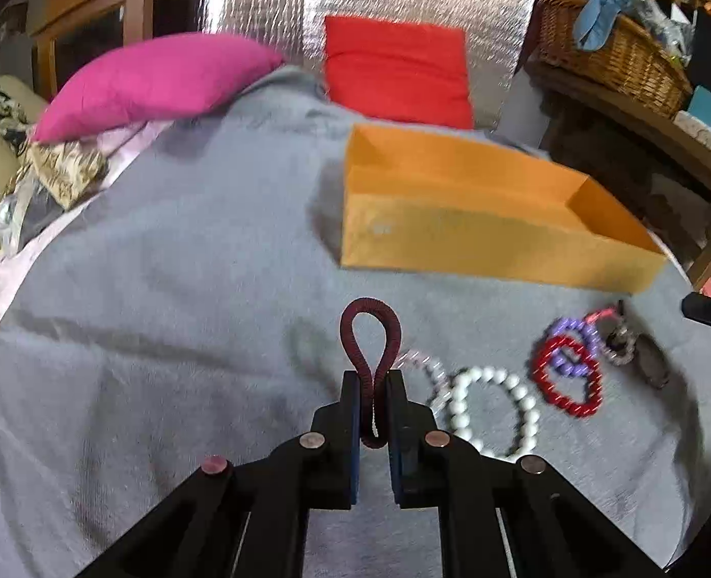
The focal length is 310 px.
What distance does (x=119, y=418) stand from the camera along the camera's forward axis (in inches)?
5.31

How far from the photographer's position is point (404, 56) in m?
0.650

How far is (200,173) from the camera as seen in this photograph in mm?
349

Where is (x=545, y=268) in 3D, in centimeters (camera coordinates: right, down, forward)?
(16.5, -1.9, 23.7)

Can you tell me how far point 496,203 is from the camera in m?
0.348

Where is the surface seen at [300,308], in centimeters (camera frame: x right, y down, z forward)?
(-3.8, 1.4, 21.3)

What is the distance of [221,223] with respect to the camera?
275 mm

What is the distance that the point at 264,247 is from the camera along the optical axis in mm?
254

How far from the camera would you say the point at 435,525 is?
4.68 inches

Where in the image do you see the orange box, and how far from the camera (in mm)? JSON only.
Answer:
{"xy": [469, 245], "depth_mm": 225}

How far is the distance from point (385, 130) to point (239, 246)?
0.644 feet

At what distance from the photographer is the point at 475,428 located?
15.8cm

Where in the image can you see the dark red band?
(370, 352)

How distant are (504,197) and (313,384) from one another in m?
0.343

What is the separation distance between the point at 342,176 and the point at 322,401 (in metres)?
0.280

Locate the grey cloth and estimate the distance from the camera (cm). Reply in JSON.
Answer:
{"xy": [163, 332], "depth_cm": 18.3}

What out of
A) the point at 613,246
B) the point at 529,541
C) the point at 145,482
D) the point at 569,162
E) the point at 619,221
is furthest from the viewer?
the point at 569,162

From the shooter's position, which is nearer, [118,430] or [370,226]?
[118,430]

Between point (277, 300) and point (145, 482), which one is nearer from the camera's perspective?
point (145, 482)

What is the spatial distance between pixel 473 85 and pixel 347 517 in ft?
3.579
